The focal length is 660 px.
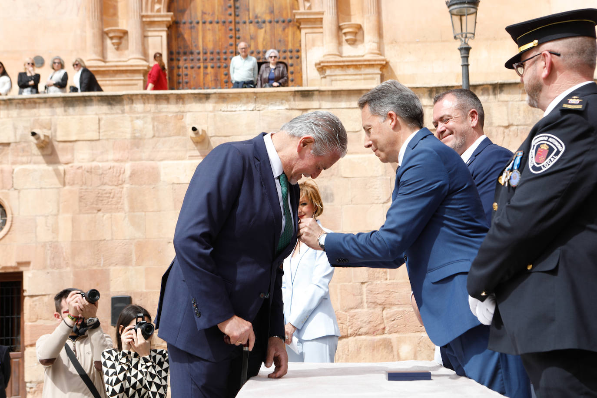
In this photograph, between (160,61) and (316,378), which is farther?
(160,61)

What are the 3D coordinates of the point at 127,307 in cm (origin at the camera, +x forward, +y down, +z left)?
(464, 77, 120)

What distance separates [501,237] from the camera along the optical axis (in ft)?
6.89

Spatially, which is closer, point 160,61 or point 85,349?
point 85,349

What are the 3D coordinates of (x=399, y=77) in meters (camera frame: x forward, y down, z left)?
(15.41, -2.84, -2.36)

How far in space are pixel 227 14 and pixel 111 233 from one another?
27.7 ft

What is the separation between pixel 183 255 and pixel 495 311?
1191mm

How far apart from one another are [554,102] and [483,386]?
102 cm

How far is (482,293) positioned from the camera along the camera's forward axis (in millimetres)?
2209

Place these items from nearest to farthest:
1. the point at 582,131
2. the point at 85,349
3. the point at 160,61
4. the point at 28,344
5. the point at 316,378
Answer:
the point at 582,131 < the point at 316,378 < the point at 85,349 < the point at 28,344 < the point at 160,61

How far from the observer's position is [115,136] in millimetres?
9164

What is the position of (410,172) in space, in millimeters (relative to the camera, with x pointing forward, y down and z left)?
(2738, -111, -466)

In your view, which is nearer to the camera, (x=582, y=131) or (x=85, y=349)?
(x=582, y=131)

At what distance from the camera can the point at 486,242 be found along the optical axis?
215 centimetres

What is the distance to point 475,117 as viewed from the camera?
388 cm

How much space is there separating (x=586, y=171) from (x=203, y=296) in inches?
57.7

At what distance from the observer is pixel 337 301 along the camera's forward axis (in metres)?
8.88

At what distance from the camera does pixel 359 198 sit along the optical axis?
9.14 m

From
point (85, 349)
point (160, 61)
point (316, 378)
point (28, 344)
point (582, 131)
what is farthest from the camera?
point (160, 61)

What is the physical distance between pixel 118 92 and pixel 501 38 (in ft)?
32.8

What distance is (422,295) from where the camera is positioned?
8.91 feet

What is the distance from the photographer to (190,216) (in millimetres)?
2631

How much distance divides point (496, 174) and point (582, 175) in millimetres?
1415
